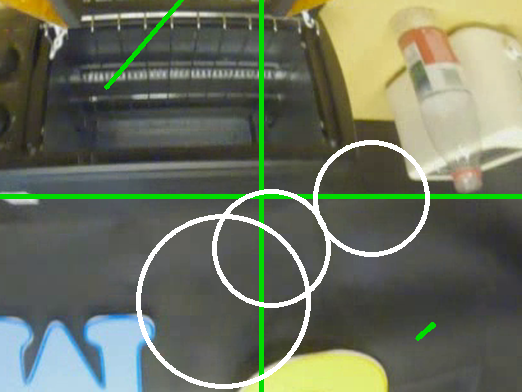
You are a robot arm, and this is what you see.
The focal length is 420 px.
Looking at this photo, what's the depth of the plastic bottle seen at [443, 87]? ~38.4cm.
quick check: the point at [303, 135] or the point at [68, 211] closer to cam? The point at [303, 135].
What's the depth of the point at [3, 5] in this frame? ~29.8cm.
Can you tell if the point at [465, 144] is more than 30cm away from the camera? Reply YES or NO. YES.
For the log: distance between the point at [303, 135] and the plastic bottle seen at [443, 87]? ~16.5cm.
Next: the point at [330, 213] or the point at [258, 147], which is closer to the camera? The point at [258, 147].
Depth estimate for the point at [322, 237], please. ~69.8cm.
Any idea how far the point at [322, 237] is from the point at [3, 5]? ~60.8cm.
